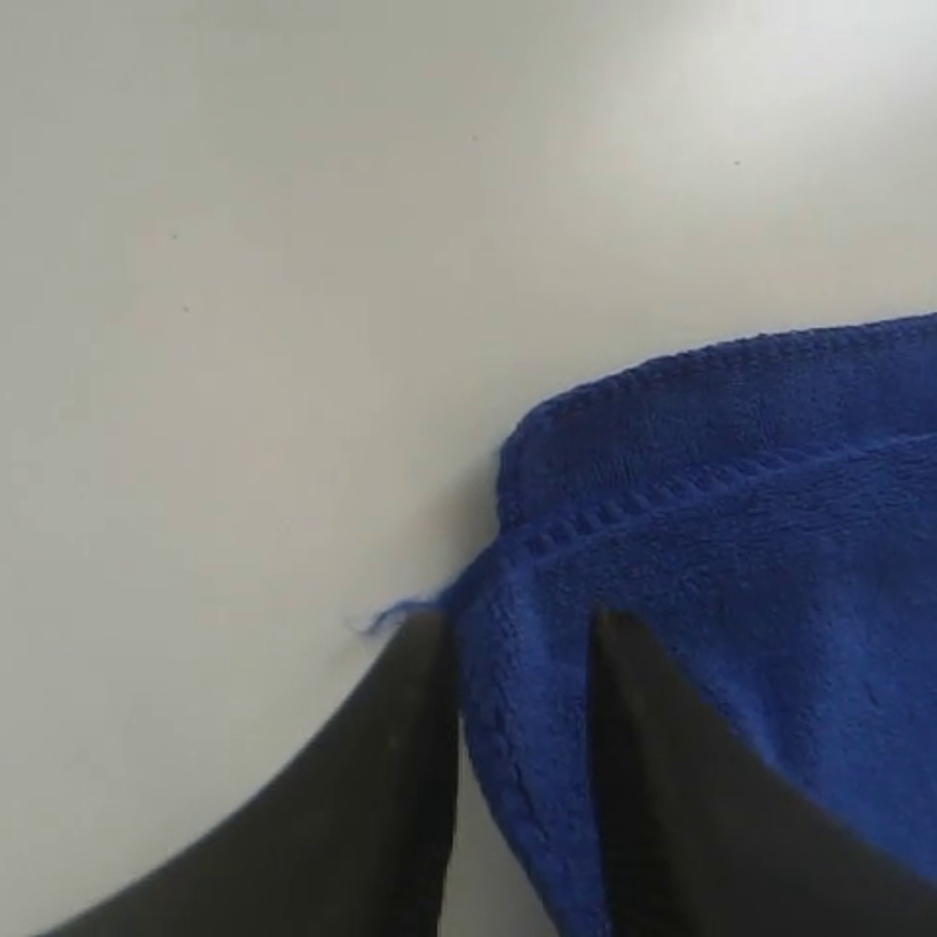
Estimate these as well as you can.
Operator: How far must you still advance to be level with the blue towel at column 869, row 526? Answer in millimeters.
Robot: roughly 57 millimeters
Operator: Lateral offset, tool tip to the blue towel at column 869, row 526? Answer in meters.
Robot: right by 0.064 meters
